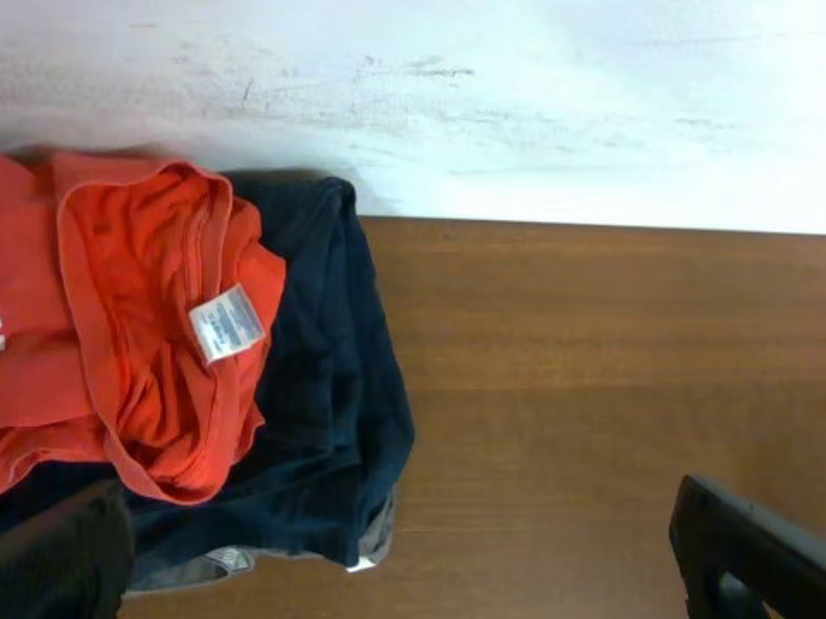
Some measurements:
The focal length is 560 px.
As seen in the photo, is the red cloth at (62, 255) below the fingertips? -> no
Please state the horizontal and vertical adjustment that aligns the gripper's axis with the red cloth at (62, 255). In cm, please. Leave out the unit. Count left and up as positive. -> (18.3, -3.2)
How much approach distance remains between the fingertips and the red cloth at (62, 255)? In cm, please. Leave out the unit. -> 20.8
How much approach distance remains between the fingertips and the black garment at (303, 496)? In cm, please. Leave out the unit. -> 16.9
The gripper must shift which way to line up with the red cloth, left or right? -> left
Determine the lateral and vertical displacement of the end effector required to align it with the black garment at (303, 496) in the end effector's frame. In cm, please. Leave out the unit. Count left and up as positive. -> (5.8, -16.3)
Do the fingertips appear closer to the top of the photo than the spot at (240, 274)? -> no
